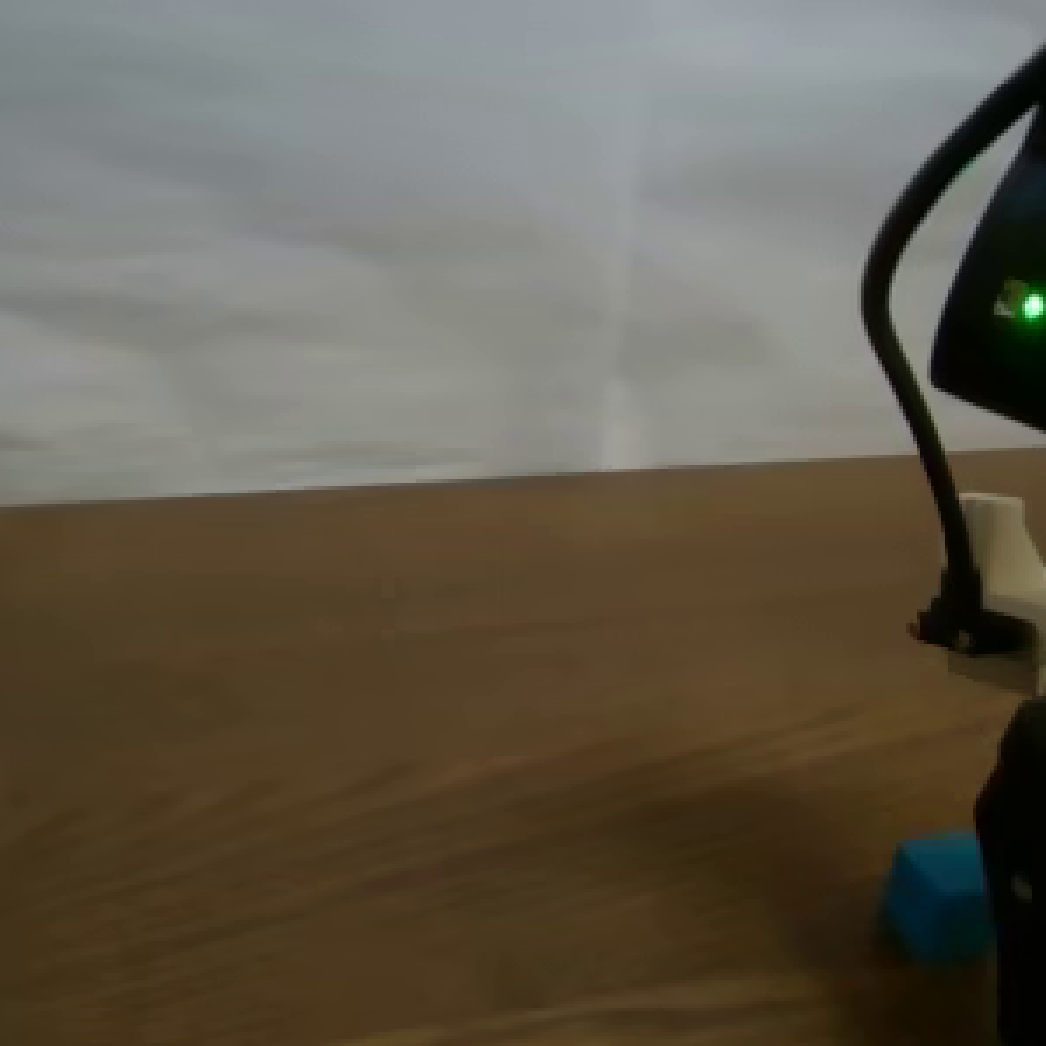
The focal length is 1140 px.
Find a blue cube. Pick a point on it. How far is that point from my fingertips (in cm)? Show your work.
Where the fingertips would meet: pixel (505, 1024), depth ≈ 9.6 cm
Blue cube: pixel (935, 886), depth ≈ 34.6 cm
Ahead = object depth - fingertip depth = 34.6 - 9.6 = 25.0 cm
Right of the fingertips ≈ 13.2 cm
Down from the fingertips ≈ 5.1 cm
Distance = √(ahead² + right² + down²) = √(25.0² + 13.2² + 5.1²) = 28.7 cm
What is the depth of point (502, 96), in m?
0.57
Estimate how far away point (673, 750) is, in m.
0.44
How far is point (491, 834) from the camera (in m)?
0.39
